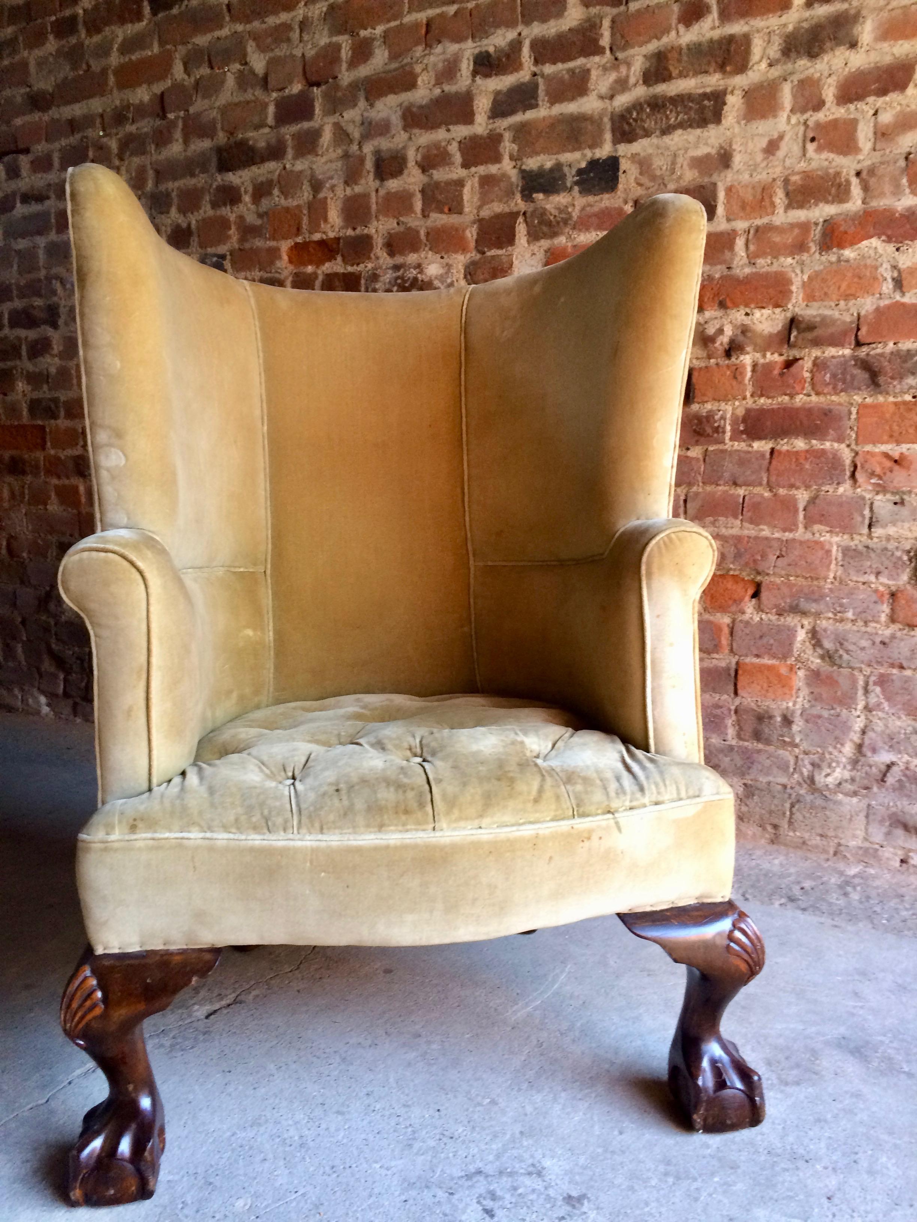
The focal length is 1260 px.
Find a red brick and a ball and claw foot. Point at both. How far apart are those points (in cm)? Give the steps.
Red brick: pixel (822, 599), depth ≈ 198.1 cm
Ball and claw foot: pixel (125, 1066), depth ≈ 128.1 cm
Difference in the image plane ≈ 102.8 cm
Depth difference = 198.1 - 128.1 = 70.0 cm
Distance = sqrt(difference in the image plane^2 + depth difference^2) = sqrt(102.8^2 + 70.0^2) = 124.4 cm
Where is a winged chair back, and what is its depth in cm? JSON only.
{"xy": [371, 473], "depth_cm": 176.4}
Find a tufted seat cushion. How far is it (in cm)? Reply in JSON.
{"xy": [401, 827], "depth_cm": 122.3}
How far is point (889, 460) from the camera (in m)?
1.901
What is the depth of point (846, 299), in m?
1.909
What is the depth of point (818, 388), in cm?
194.4
